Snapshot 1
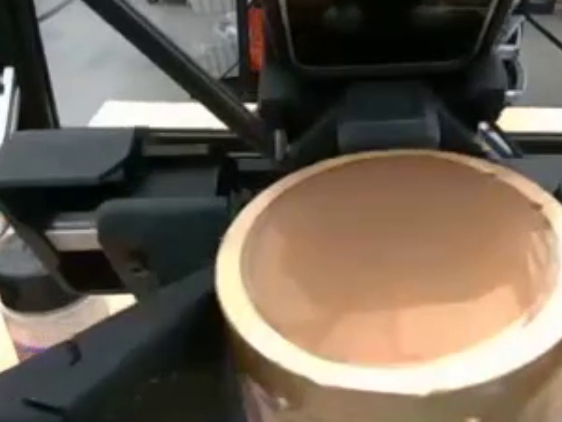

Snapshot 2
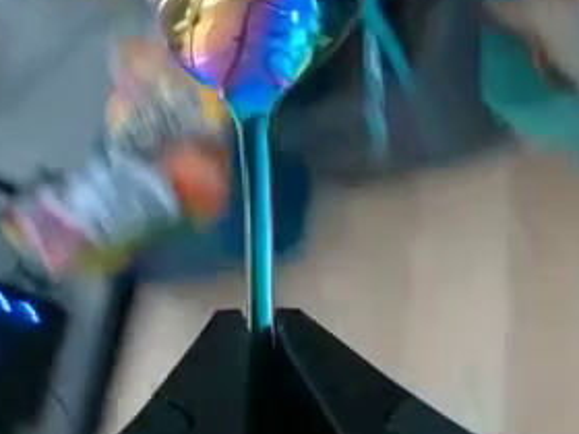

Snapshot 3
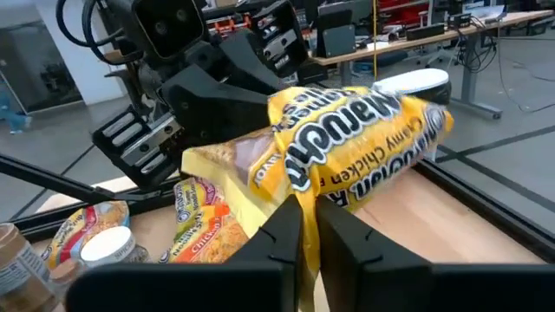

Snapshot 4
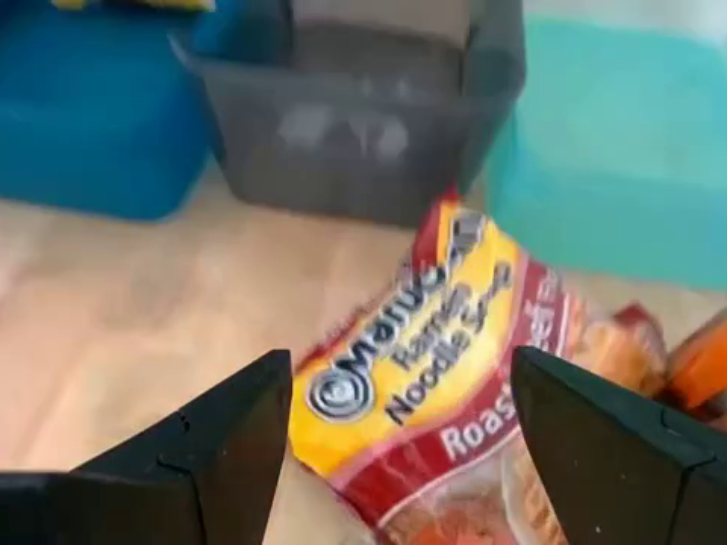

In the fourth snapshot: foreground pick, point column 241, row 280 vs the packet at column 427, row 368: The packet at column 427, row 368
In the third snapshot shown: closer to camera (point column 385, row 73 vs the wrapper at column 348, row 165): The wrapper at column 348, row 165
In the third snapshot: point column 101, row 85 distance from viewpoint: 486.7 cm
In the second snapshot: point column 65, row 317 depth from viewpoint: 260.7 cm
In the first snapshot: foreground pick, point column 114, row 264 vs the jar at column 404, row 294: The jar at column 404, row 294
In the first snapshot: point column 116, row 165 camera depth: 13.6 cm
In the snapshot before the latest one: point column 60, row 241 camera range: 39.5 cm
